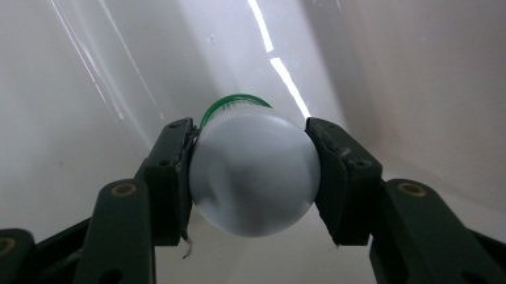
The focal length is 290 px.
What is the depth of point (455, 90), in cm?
17.5
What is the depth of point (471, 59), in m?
0.17
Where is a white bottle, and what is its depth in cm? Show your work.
Position in the image: (251, 176)
Edges: (194, 152), (319, 184)
Apparent size = sqrt((319 - 194)^2 + (184 - 152)^2) = 129 px
True size ≈ 3.9 cm
Distance from the camera = focal length * true size / apparent size = 290 * 3.9 / 129 = 8.8 cm
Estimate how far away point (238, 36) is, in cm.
16.6
